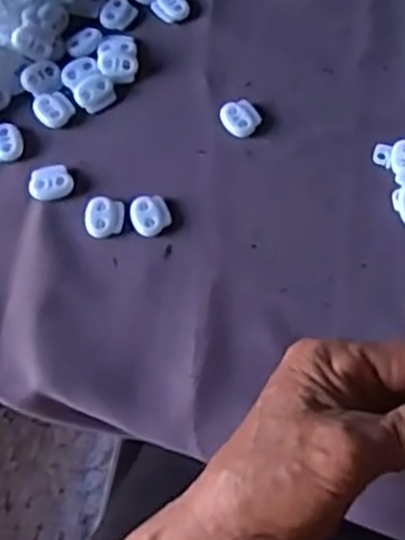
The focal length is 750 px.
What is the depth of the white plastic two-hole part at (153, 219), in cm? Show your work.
Edges: (129, 217), (172, 217)
True span ≈ 2.2 cm
Span in pixels = 172 − 129 = 43 px
Depth = focal length × true span / span in pixels = 750 × 2.2 / 43 = 38.4 cm
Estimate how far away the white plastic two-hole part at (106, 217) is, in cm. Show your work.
Edges: (103, 196), (103, 238)
True span ≈ 2.2 cm
Span in pixels = 238 − 196 = 42 px
Depth = focal length × true span / span in pixels = 750 × 2.2 / 42 = 39.3 cm
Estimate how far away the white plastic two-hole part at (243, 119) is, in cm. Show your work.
Edges: (219, 119), (262, 119)
True span ≈ 2.4 cm
Span in pixels = 262 − 219 = 43 px
Depth = focal length × true span / span in pixels = 750 × 2.4 / 43 = 41.9 cm
